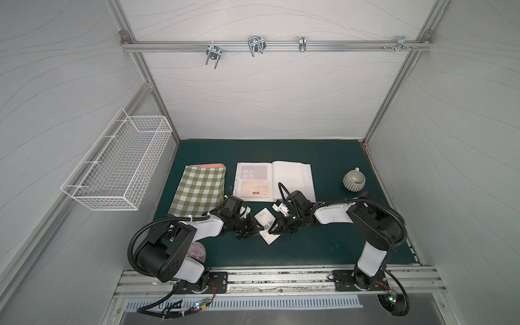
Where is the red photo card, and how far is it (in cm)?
(247, 172), 106.6 cm
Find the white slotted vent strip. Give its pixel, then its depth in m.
(348, 301), 0.718 m
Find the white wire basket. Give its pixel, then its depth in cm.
(115, 174), 69.1 cm
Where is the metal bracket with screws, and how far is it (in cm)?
(401, 43), 77.5 cm
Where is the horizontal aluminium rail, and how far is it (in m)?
(125, 46), 0.782 m
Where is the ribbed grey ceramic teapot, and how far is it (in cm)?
(354, 180), 103.7 cm
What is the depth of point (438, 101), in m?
0.761
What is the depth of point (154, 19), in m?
0.770
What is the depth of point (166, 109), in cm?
106.8
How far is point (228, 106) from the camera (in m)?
1.085
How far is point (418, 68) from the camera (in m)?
0.873
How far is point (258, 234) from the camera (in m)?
0.873
